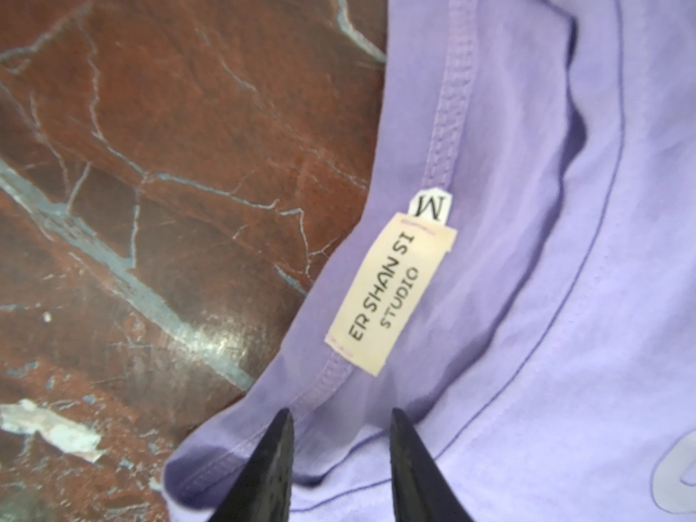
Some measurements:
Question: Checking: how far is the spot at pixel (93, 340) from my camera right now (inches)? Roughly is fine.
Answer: approx. 3 inches

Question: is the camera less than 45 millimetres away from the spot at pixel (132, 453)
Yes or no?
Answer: no

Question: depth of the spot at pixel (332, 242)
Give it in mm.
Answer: approx. 86 millimetres

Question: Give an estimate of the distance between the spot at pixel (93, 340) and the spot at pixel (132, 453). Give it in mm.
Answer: approx. 39 millimetres

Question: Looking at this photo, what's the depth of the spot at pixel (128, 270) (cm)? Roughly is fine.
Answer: approx. 8 centimetres

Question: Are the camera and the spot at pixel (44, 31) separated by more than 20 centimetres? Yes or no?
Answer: no

